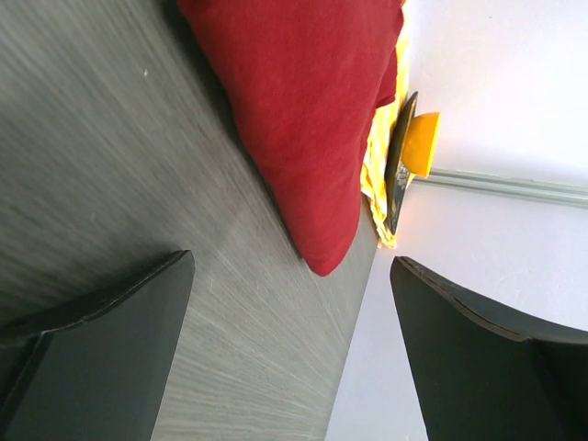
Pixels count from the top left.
depth reading for pixel 441,190 (cm)	80.4
camera range gap pixel 299,336 over pixel 288,227 (cm)	9.3
pixel 58,198 depth from viewpoint (cm)	9.7
pixel 272,247 depth from viewpoint (cm)	23.8
